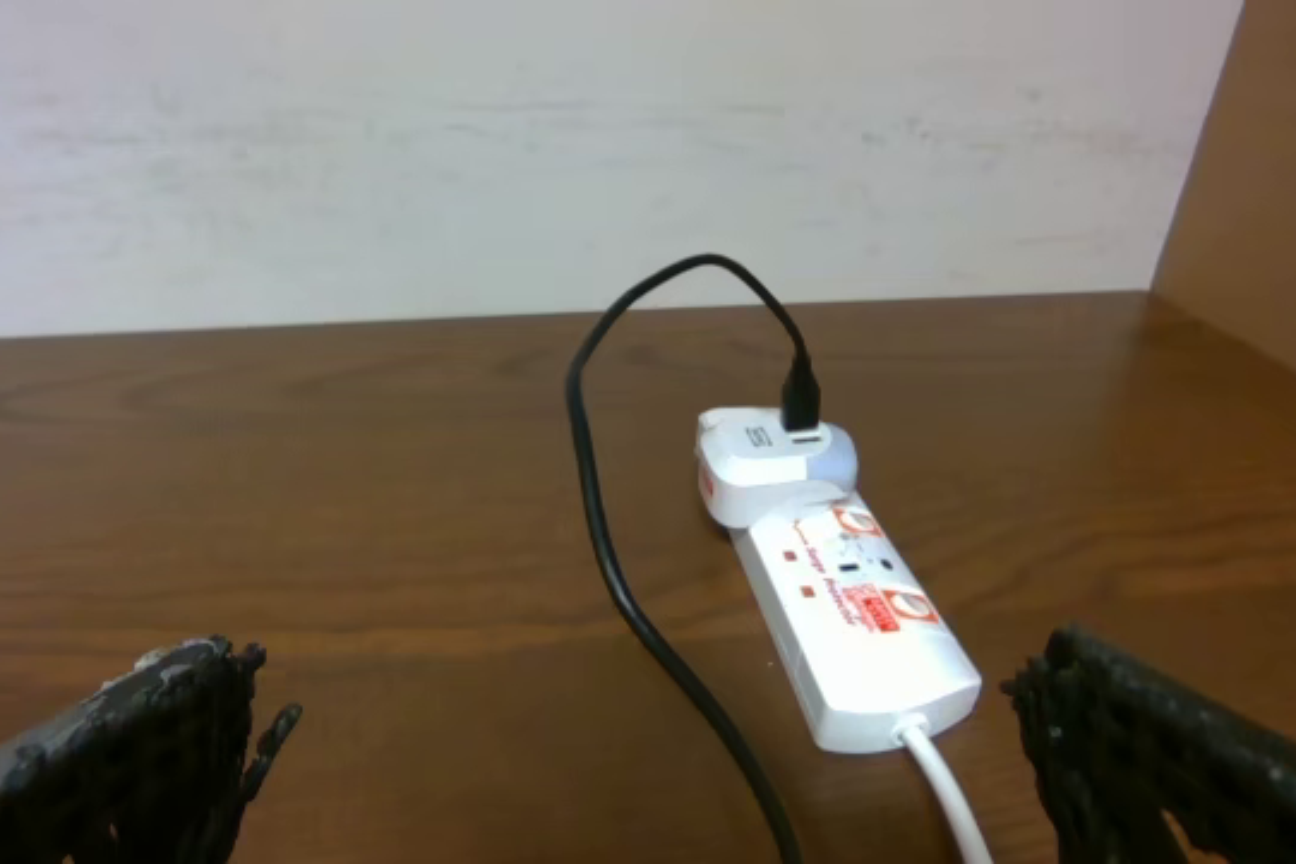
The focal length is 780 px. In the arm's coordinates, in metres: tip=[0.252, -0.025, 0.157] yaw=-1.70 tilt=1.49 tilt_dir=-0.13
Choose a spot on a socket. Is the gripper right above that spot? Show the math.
Socket: pixel (860, 610)
Spot straight below the gripper: below the picture
Offset right in the picture: about 0.087 m
Offset up in the picture: about 0.161 m
Picture right, in the arm's axes = (cos(yaw), sin(yaw)) = (cos(-1.70), sin(-1.70)) = (-0.129, -0.992)
Picture up, in the arm's axes = (-sin(yaw), cos(yaw)) = (0.992, -0.129)
Move = offset right * picture right + offset up * picture up = 0.087 * (-0.129, -0.992) + 0.161 * (0.992, -0.129) = (0.148, -0.107) m
Target = tip + move = (0.252, -0.025) + (0.148, -0.107) = (0.400, -0.132) m
Distance to move = sqrt(0.148^2 + (-0.107)^2) = 0.183 m
Lined up (within 0.02 m)? 0.183 >= 0.02, so no
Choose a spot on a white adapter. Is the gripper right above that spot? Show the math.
White adapter: pixel (764, 457)
Spot straight below the gripper: below the picture
Offset right in the picture: about 0.062 m
Offset up in the picture: about 0.244 m
Picture right, in the arm's axes = (cos(yaw), sin(yaw)) = (cos(-1.70), sin(-1.70)) = (-0.129, -0.992)
Picture up, in the arm's axes = (-sin(yaw), cos(yaw)) = (0.992, -0.129)
Move = offset right * picture right + offset up * picture up = 0.062 * (-0.129, -0.992) + 0.244 * (0.992, -0.129) = (0.234, -0.093) m
Target = tip + move = (0.252, -0.025) + (0.234, -0.093) = (0.486, -0.118) m
Distance to move = sqrt(0.234^2 + (-0.093)^2) = 0.252 m
Lined up (within 0.02 m)? 0.252 >= 0.02, so no
